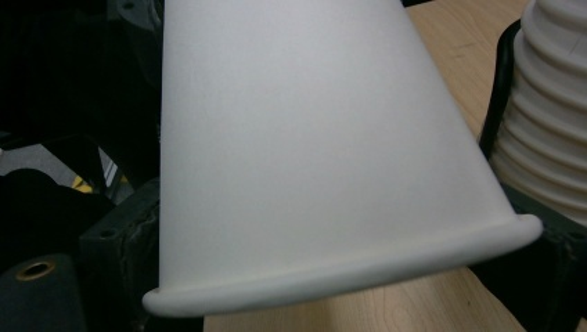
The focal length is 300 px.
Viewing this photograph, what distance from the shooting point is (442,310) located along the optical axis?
182 mm

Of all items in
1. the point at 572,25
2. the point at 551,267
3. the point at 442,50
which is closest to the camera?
the point at 551,267

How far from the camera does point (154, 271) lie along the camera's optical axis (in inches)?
2.68

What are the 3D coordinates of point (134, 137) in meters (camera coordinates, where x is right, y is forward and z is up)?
(-0.217, 0.412, 0.039)

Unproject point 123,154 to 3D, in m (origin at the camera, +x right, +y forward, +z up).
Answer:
(-0.243, 0.430, 0.016)

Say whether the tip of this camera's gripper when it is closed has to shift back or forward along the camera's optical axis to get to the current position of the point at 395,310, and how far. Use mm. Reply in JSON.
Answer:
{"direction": "forward", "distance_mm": 75}

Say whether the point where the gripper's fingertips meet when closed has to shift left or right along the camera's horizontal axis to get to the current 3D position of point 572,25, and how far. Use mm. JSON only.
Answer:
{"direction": "right", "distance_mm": 86}

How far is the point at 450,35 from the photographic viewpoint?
0.39 m

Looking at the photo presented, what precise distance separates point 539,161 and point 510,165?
1.5cm

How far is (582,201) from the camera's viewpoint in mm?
132

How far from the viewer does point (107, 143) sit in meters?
0.41

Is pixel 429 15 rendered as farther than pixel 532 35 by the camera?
Yes

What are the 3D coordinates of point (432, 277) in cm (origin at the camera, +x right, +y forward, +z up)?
(9.2, 19.6, -7.3)

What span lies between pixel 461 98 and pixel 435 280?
0.20m

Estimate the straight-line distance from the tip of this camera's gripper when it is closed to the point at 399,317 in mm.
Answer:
126

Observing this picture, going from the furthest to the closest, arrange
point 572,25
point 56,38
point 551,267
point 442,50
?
1. point 442,50
2. point 56,38
3. point 572,25
4. point 551,267

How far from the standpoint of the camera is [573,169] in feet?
0.41

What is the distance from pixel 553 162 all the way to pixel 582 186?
1.4 cm

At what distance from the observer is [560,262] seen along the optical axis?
5.7cm

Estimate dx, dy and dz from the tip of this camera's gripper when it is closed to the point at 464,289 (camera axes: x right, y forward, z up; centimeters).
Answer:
(9.9, 7.5, -7.1)

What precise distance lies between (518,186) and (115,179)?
1.35m

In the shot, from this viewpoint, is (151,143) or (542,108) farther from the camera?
(151,143)

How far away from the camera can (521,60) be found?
12.7cm

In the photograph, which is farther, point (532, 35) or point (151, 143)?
point (151, 143)

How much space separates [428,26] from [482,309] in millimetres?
379

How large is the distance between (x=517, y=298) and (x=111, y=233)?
0.09m

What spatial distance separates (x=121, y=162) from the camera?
447 millimetres
